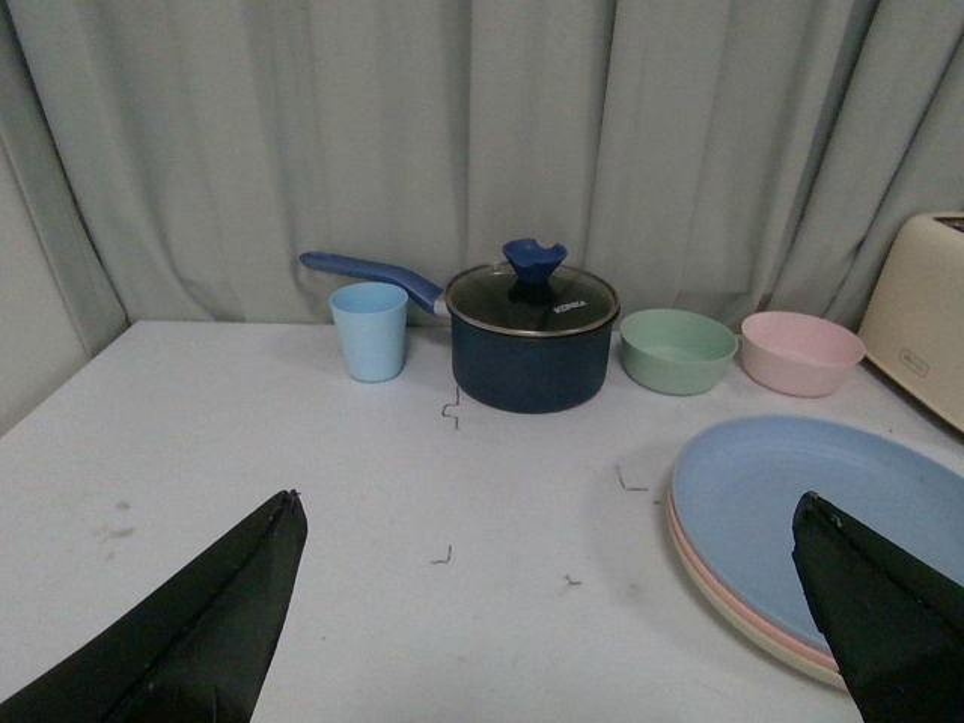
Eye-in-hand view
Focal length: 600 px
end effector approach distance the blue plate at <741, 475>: 296 mm
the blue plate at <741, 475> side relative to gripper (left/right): Right
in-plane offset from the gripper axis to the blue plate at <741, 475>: Right by 200 mm / down by 243 mm
